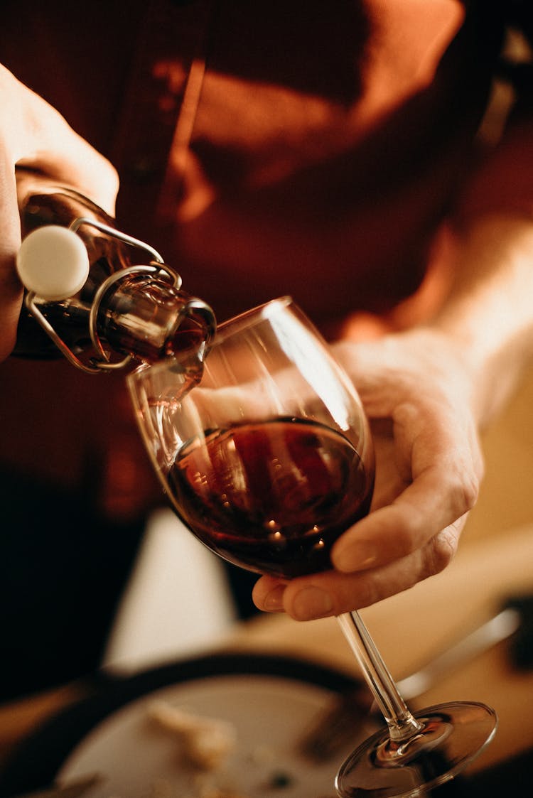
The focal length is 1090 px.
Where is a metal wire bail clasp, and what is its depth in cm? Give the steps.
Pixel: (97, 298)
Opposite edges: (64, 355), (129, 235)
Apparent size = √((129 - 64)² + (355 - 235)²) = 136 px
Real size ≈ 5.4 cm
Distance from the camera = focal length × real size / apparent size = 1090 × 5.4 / 136 = 43.3 cm
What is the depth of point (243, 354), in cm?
39.1
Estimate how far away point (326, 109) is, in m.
0.589
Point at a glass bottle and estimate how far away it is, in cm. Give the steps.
Pixel: (98, 288)
Opposite edges: (17, 181), (184, 362)
Apparent size = √((184 - 17)² + (362 - 181)²) = 246 px
Real size ≈ 9.6 cm
Distance from the camera = focal length × real size / apparent size = 1090 × 9.6 / 246 = 42.5 cm
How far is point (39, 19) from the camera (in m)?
0.522
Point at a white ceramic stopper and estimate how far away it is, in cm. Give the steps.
Pixel: (52, 263)
Opposite edges: (43, 227), (63, 298)
Apparent size = √((63 - 43)² + (298 - 227)²) = 74 px
Real size ≈ 2.7 cm
Distance from the camera = focal length × real size / apparent size = 1090 × 2.7 / 74 = 39.8 cm
